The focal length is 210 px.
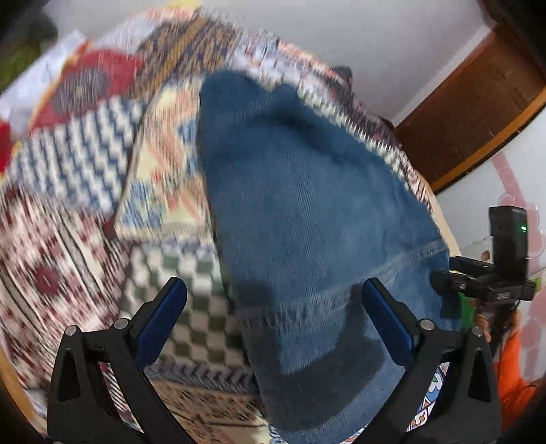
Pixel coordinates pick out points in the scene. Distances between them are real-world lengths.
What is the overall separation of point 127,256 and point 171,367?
88mm

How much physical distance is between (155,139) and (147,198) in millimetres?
73

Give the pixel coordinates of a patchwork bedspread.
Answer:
(78,219)

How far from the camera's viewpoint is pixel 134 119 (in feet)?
0.57

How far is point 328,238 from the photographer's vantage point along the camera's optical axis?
0.13 metres

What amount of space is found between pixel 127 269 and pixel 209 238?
0.236 ft

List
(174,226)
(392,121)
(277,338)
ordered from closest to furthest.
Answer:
(277,338) < (174,226) < (392,121)

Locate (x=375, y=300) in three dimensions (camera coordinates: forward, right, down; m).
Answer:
(0.094, 0.053, 0.042)

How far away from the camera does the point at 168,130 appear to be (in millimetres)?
188

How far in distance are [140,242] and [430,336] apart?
0.19m

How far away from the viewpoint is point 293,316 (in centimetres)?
11.1

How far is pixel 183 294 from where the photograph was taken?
10.3 cm

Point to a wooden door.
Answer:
(478, 102)

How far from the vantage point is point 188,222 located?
160 millimetres

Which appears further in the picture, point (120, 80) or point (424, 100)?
point (424, 100)

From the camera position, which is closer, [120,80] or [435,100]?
[120,80]

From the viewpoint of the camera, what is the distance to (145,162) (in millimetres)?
169

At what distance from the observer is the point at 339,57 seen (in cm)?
112.8

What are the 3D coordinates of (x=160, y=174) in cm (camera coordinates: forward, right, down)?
(16.9, -10.4, -4.2)
